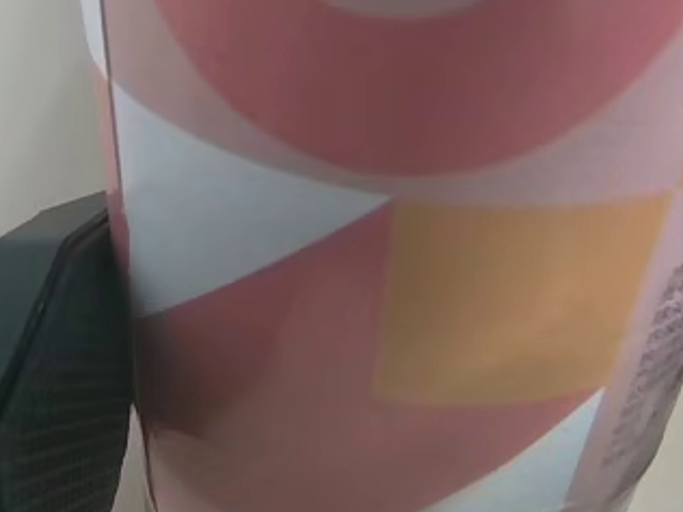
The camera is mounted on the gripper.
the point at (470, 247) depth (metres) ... 0.057
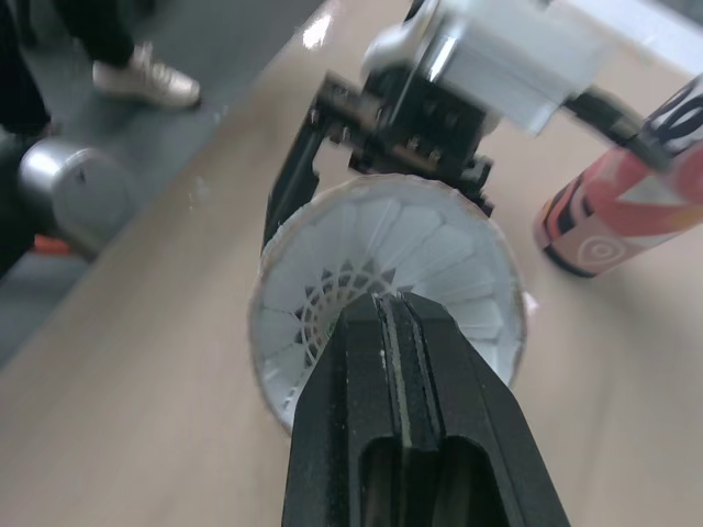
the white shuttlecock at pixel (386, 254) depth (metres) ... 0.121
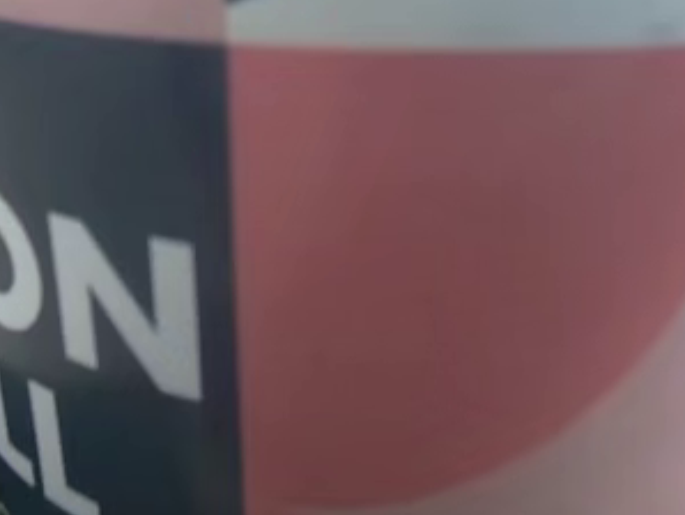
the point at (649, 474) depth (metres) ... 0.055
